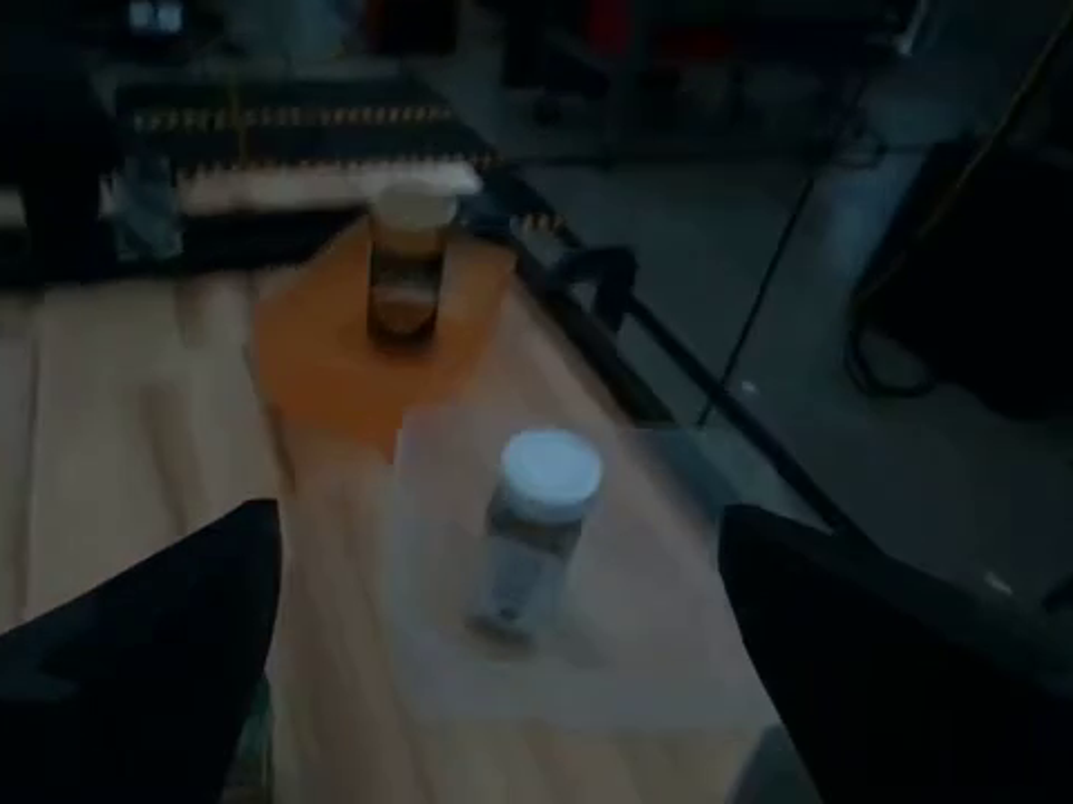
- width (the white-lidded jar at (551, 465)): 4 centimetres
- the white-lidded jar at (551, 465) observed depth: 32 centimetres
